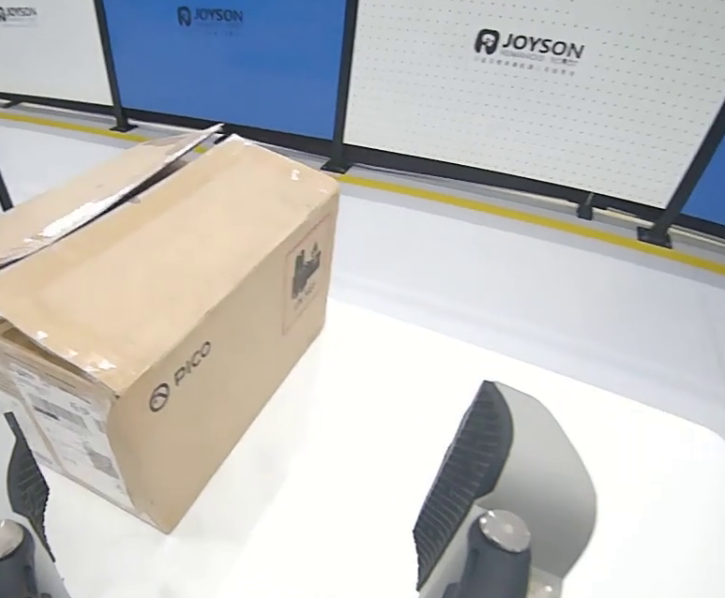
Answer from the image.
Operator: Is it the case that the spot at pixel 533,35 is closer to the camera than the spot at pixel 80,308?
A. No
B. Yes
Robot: A
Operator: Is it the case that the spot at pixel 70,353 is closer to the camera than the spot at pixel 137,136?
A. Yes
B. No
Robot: A
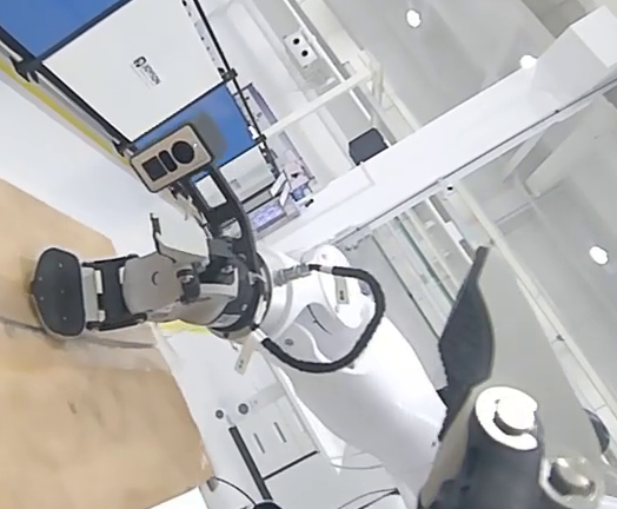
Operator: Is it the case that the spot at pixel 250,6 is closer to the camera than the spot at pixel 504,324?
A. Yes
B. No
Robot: B
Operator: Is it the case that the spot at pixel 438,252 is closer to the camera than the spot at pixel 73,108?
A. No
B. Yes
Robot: A
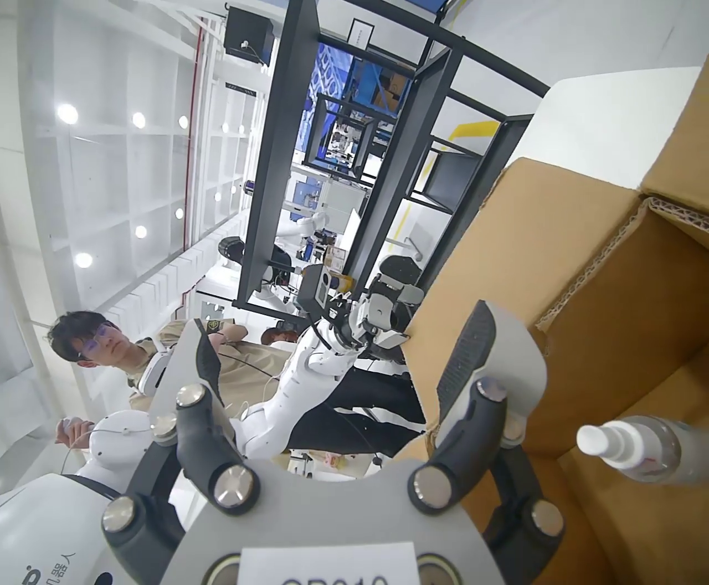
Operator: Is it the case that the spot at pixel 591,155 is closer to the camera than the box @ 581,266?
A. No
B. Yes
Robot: A
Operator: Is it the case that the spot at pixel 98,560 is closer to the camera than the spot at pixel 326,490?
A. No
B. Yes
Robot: A
